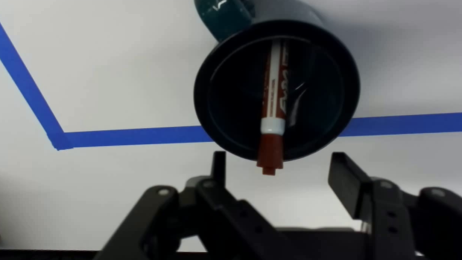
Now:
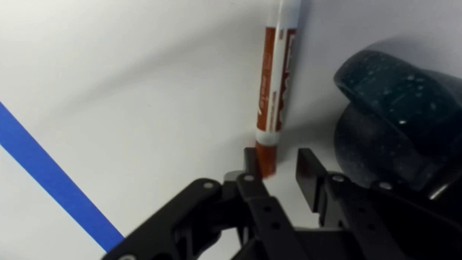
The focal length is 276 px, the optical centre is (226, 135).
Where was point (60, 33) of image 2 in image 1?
out of view
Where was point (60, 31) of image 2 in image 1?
out of view
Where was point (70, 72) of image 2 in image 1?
out of view
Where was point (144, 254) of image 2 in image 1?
on the gripper
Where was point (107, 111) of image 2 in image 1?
out of view
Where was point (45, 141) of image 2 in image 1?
out of view
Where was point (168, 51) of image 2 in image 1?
out of view
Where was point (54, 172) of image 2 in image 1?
out of view
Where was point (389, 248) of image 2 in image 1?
on the gripper
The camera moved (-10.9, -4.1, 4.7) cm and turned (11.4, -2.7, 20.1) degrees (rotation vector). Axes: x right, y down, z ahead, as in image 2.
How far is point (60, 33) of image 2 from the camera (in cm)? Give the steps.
Same point in image 1: out of view, so can't triangulate
Depth ≈ 16.7 cm
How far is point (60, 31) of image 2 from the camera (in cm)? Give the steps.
Same point in image 1: out of view, so can't triangulate
Depth ≈ 16.6 cm
